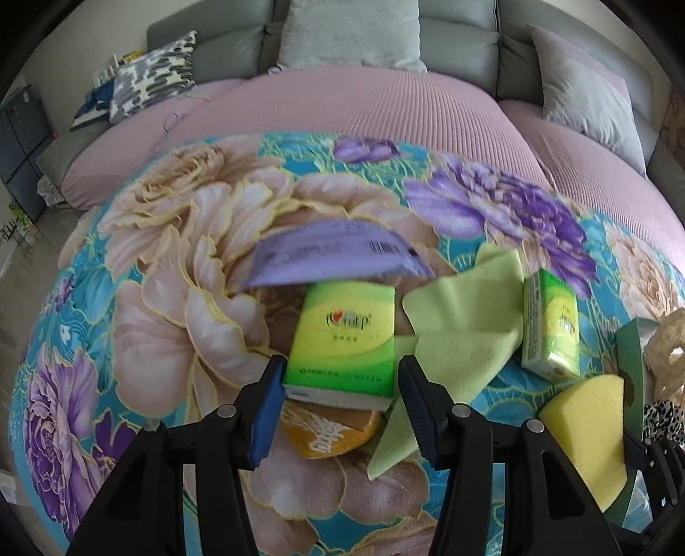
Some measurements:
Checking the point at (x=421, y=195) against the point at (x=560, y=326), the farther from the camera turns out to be the point at (x=421, y=195).
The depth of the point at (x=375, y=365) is 10.8 centimetres.
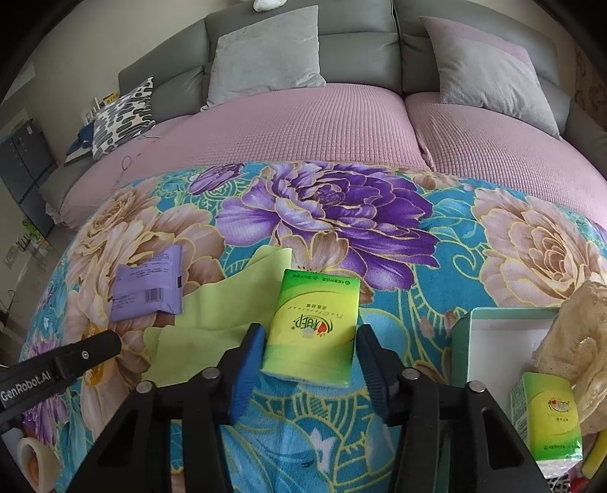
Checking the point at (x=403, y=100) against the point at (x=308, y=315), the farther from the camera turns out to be the point at (x=403, y=100).
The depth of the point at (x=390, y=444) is 9.4 centimetres.
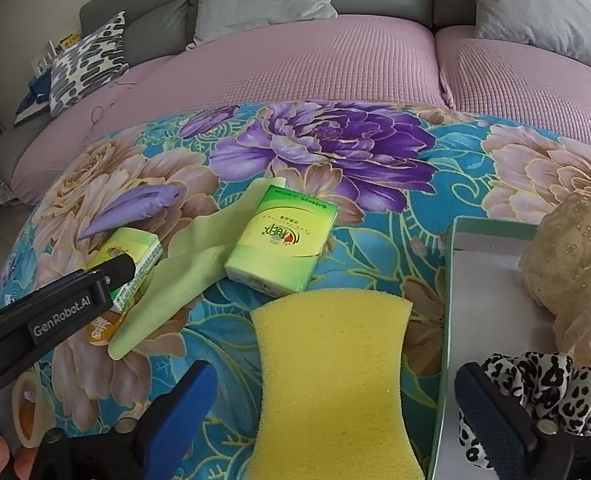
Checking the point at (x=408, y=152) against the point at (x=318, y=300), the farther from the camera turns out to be the point at (x=408, y=152).
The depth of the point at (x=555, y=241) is 11.4 centimetres.
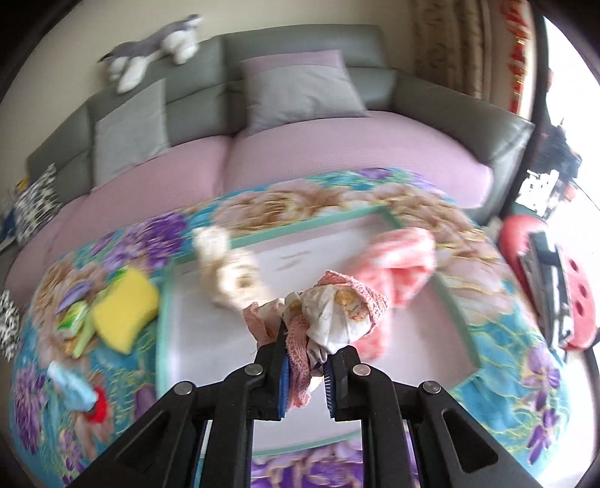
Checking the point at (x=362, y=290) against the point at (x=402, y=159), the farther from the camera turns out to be the point at (x=402, y=159).
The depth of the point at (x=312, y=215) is 33.4 centimetres.
